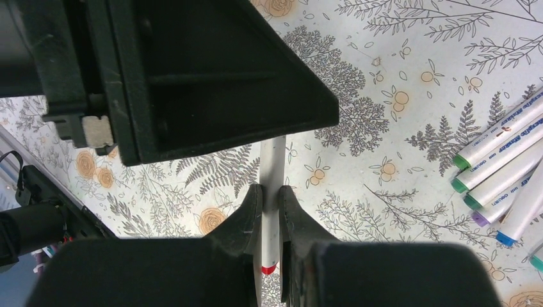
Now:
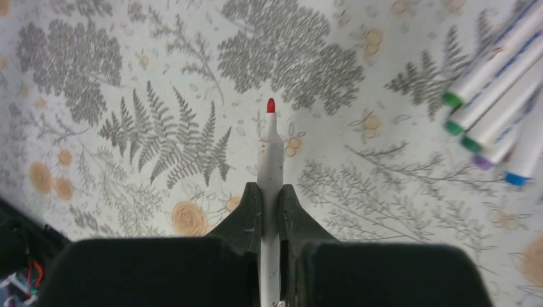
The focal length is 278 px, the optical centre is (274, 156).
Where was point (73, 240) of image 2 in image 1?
[106, 224]
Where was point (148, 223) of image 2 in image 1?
[176, 221]
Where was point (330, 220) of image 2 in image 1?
hidden
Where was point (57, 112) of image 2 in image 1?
hidden
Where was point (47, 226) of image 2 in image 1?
[84, 208]
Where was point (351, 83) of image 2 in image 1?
[377, 132]
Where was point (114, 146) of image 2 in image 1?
hidden
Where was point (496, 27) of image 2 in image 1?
[506, 108]
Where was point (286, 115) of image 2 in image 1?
[316, 149]
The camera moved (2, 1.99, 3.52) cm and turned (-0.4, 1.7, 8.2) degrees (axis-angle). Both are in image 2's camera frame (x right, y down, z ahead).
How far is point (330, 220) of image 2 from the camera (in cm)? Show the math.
In image 1: hidden, so can't triangulate
Estimated depth: about 22.7 cm
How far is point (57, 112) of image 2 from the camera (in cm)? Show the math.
In image 1: hidden, so can't triangulate
Estimated depth: about 30.9 cm
